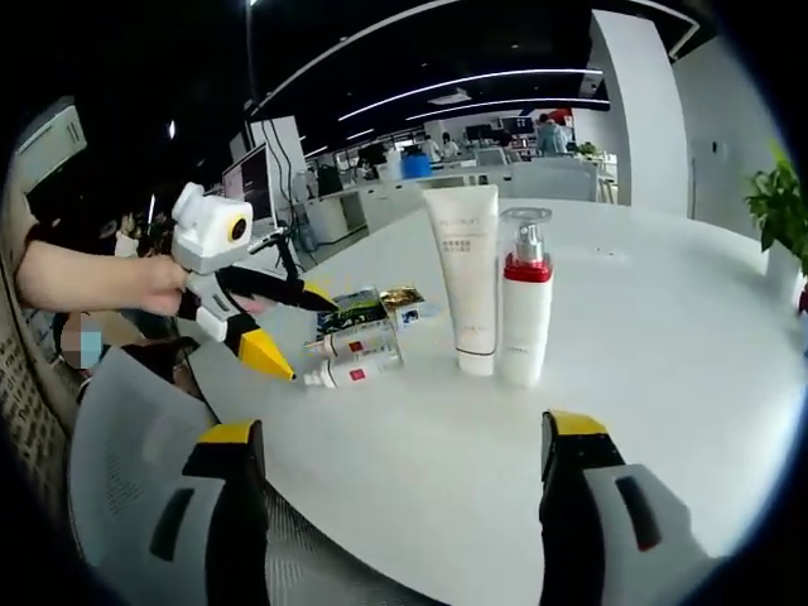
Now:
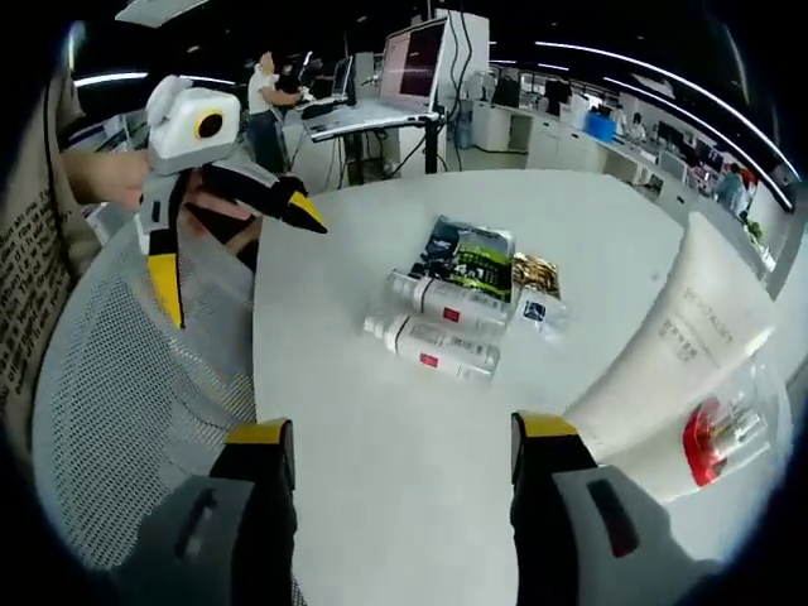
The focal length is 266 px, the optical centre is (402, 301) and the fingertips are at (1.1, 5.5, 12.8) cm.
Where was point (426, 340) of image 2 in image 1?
[348, 362]
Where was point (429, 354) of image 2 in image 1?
[354, 369]
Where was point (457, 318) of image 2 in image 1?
[360, 346]
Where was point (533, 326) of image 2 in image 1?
[413, 324]
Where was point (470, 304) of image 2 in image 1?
[363, 332]
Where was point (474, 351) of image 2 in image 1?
[380, 351]
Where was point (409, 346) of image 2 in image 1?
[339, 372]
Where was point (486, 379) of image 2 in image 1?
[398, 362]
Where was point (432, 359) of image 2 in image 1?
[358, 372]
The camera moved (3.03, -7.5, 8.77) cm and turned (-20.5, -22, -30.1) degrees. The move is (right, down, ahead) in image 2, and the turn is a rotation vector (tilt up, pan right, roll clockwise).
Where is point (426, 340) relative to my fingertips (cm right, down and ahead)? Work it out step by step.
Same point in image 1: (348, 362)
Lens distortion: small
Without the rotation = (348, 362) rotated by (20.5, 22, 30.1) degrees = (450, 261)
Parallax in y = 261 - 340 = -79 px
Pixels from centre = 261 - 301 = -40 px
Depth = (focal length · move down - pixels from centre · move ahead) / parallax = (266 · (-7.5) - (-40) · 8.77) / (-79) = (-1995 - (-350.8)) / (-79) = -1644.2 / (-79) = 20.8 cm
Right of the camera = (x - centre x) · depth / focal length = (426 - 402) · 20.8 / 266 = 1.9 cm
Down from the camera = (y - centre y) · depth / focal length = (340 - 301) · 20.8 / 266 = 3.0 cm
From the fingertips = (right, down, depth) - fingertips = (1.9, 3.0, 20.8) - (1.1, 5.5, 12.8) = (0.8, -2.5, 8.0) cm
Would the fingertips close on that exact spot? no
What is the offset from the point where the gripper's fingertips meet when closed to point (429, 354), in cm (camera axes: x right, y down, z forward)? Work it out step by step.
Same point in image 1: (354, 369)
Lens distortion: small
Without the rotation = (354, 369) rotated by (20.5, 22, 30.1) degrees = (451, 269)
Parallax in y = 269 - 354 = -85 px
Pixels from centre = 269 - 301 = -32 px
Depth = (focal length · move down - pixels from centre · move ahead) / parallax = (266 · (-7.5) - (-32) · 8.77) / (-85) = (-1995 - (-280.64)) / (-85) = -1714.36 / (-85) = 20.2 cm
Right of the camera = (x - centre x) · depth / focal length = (429 - 402) · 20.2 / 266 = 2.1 cm
Down from the camera = (y - centre y) · depth / focal length = (354 - 301) · 20.2 / 266 = 4.0 cm
From the fingertips = (right, down, depth) - fingertips = (2.1, 4.0, 20.2) - (1.1, 5.5, 12.8) = (1.0, -1.5, 7.4) cm
Would the fingertips close on that exact spot? no
